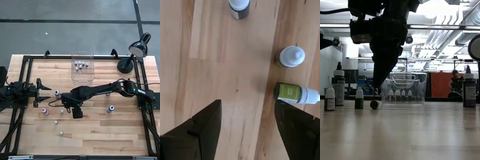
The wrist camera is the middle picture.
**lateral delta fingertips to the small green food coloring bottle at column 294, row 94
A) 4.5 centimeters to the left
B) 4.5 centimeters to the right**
B) 4.5 centimeters to the right

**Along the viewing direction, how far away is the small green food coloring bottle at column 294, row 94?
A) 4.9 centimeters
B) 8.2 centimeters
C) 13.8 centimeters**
C) 13.8 centimeters

